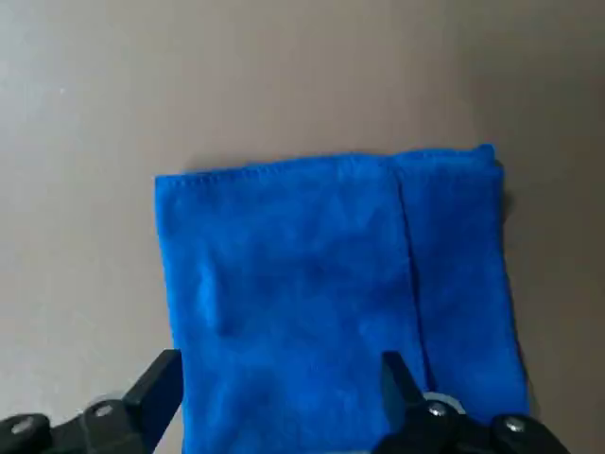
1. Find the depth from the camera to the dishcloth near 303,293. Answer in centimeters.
Around 17.4 cm.
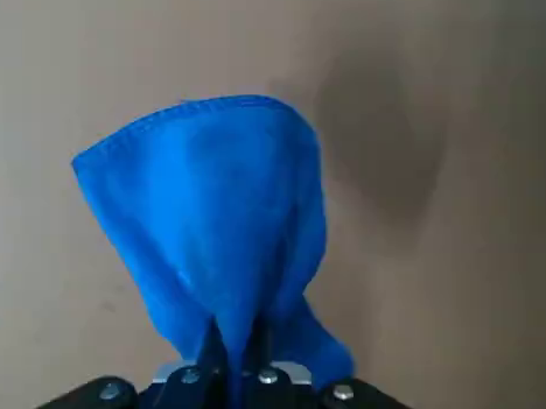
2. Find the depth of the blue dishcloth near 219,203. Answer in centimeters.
Around 15.2 cm.
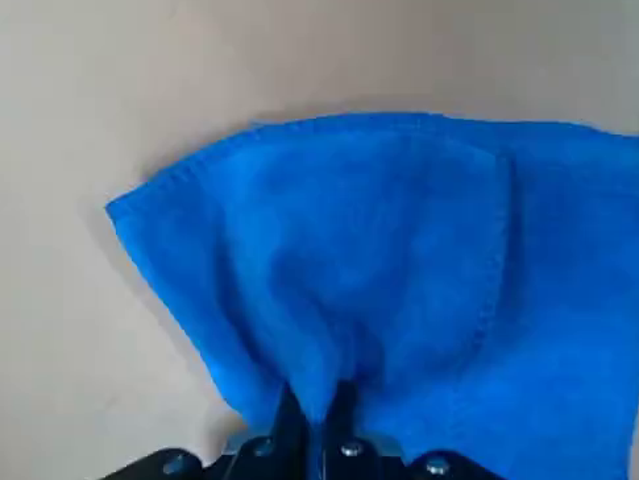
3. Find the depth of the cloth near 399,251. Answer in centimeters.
Around 15.4 cm.
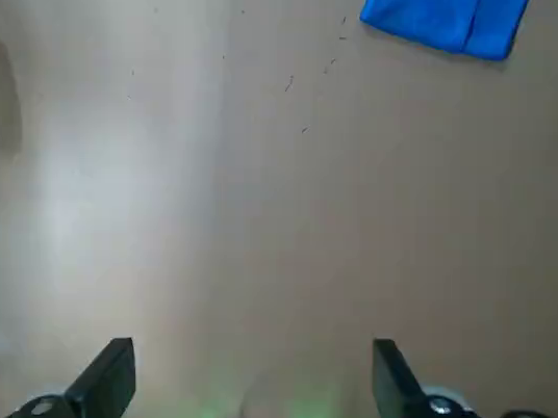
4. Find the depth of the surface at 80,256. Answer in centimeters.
Around 58.0 cm.
